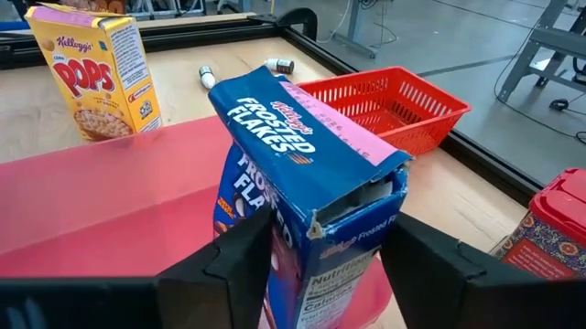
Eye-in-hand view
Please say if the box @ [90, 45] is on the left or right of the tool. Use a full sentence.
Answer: Compared with the jaws, the box @ [90, 45] is off to the left.
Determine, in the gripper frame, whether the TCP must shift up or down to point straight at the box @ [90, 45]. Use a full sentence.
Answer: To aim directly at the box @ [90, 45], the end effector must shift, in its own frame, up.
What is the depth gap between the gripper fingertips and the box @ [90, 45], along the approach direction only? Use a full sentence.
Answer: The axial distance from the jaws to the box @ [90, 45] is 0.165 m.
